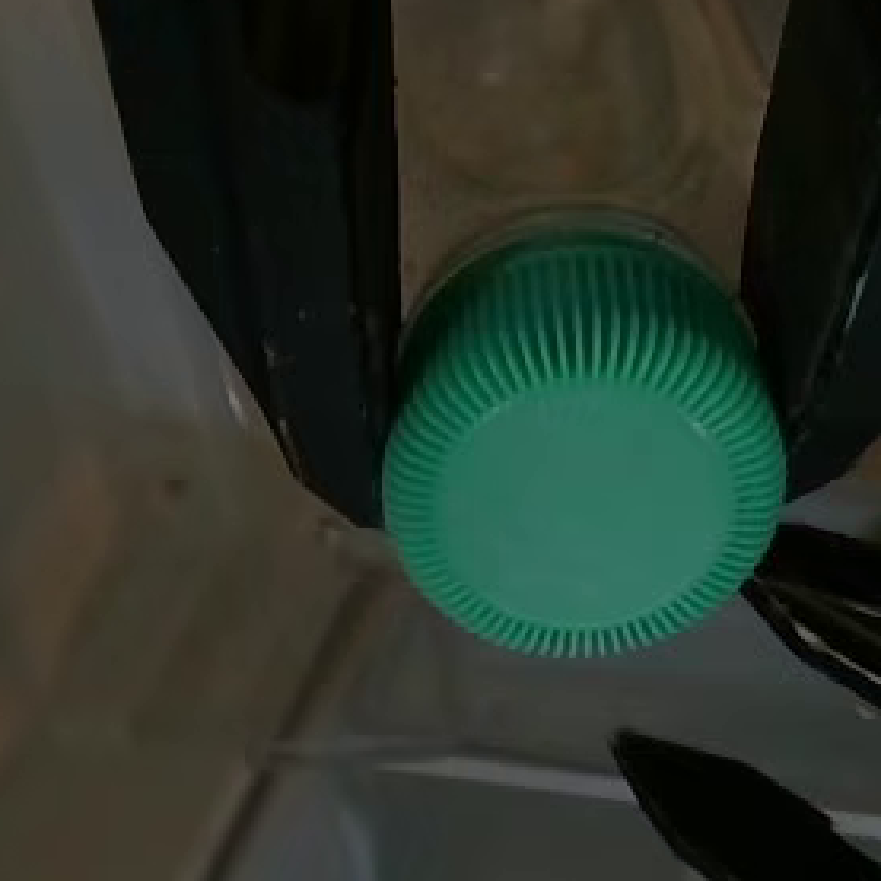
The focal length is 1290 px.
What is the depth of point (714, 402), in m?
0.086
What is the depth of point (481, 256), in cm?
9.0
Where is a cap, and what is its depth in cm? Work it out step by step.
Position in the image: (583, 478)
Edges: (389, 440), (780, 440)
Size in the image = 780 − 389 = 391 px
Actual size ≈ 2.7 cm
Depth = focal length × actual size / size in the image = 1290 × 2.7 / 391 = 8.9 cm
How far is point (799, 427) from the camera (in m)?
0.090
